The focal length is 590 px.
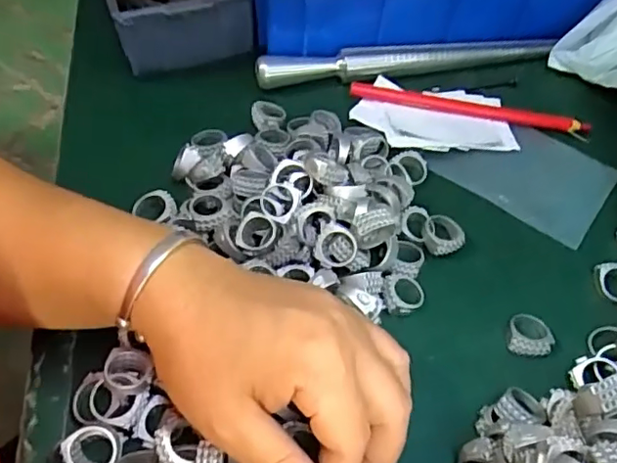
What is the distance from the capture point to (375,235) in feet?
1.048

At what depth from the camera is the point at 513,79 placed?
437 mm

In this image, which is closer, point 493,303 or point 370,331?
point 370,331

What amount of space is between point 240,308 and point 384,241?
4.77 inches

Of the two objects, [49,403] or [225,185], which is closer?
[49,403]

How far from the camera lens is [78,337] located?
0.301 m

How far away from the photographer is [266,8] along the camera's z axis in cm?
39.7

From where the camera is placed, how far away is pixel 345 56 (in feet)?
1.351

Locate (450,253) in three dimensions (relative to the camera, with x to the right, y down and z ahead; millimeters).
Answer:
(81, 12, 337)

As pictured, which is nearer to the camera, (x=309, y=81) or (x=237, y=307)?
(x=237, y=307)

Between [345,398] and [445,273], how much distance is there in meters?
0.136

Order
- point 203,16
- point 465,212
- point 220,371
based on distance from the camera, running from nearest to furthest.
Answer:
point 220,371, point 465,212, point 203,16

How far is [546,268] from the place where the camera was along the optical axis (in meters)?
0.336

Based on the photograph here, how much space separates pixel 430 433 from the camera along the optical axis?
285 mm

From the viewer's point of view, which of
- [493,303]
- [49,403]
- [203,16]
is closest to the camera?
[49,403]

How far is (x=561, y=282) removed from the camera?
13.04 inches

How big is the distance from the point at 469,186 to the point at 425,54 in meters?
0.111

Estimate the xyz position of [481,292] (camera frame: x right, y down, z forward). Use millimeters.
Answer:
(97, 34, 328)

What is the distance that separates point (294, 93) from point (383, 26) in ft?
0.266

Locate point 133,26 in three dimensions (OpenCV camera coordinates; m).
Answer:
(-0.116, -0.136, 0.395)

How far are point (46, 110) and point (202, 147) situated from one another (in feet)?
4.438

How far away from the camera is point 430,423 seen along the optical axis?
288 millimetres

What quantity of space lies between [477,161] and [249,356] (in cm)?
22.6
